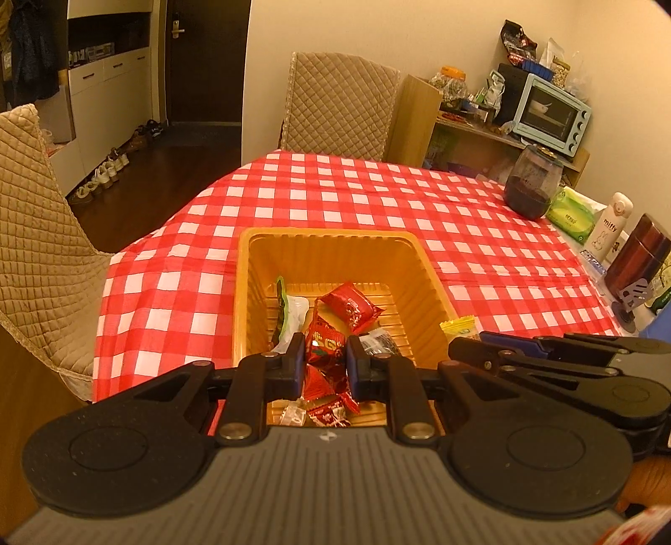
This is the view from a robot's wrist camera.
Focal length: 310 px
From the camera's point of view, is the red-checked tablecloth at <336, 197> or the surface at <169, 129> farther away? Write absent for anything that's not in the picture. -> The surface at <169, 129>.
